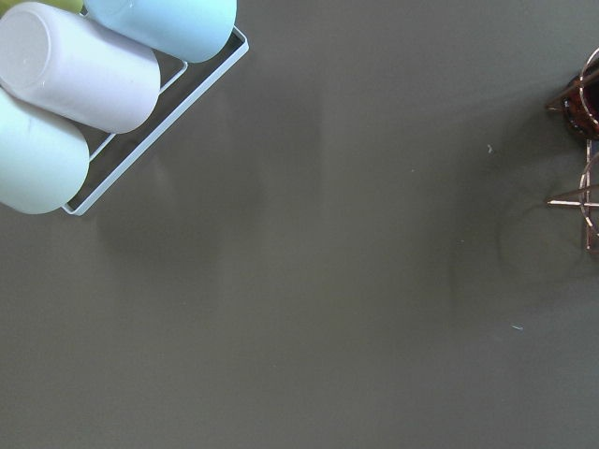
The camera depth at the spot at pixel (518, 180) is 39.8 cm.
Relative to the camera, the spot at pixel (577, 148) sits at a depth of 40.0 cm.
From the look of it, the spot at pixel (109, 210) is 40.0 cm from the camera.
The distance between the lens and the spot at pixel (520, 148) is 40.0 cm.
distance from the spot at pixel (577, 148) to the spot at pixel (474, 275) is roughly 15.3 cm
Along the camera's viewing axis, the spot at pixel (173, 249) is 39.6 cm out.
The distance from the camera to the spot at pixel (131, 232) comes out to 39.8 cm.
